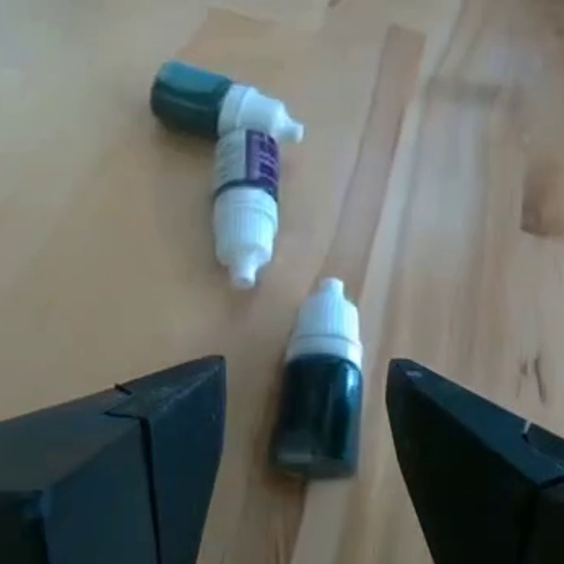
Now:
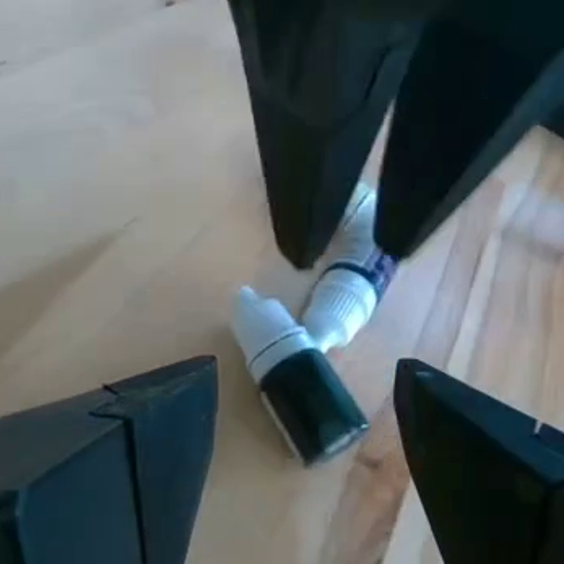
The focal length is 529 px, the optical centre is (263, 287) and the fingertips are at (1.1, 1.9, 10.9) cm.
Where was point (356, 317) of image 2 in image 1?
[268, 231]
